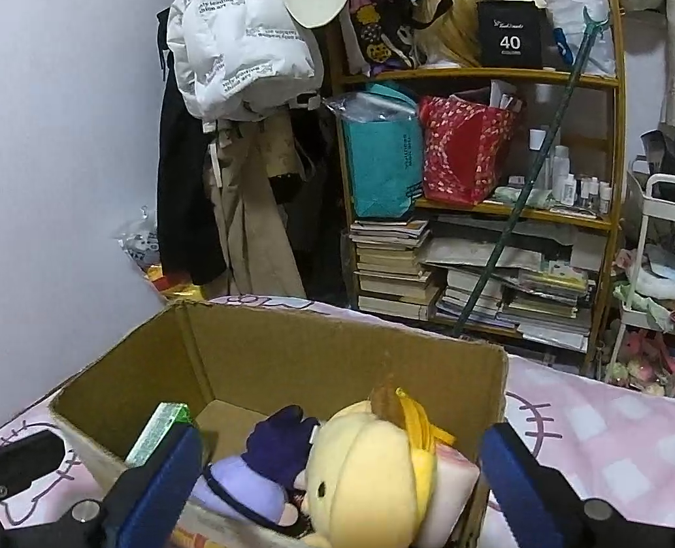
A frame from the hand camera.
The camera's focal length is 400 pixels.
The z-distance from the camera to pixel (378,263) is 107.7 cm.
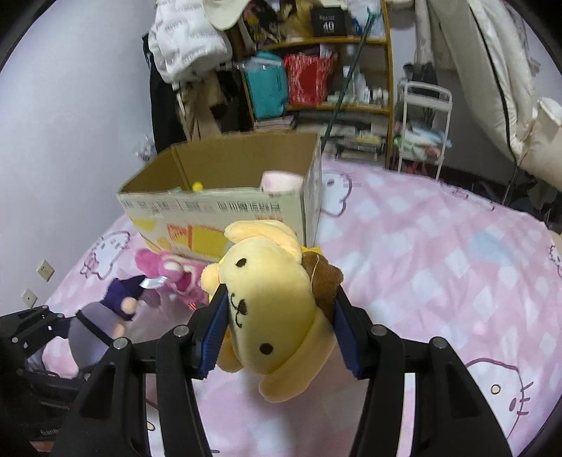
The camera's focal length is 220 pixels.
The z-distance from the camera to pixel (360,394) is 14.2 cm.
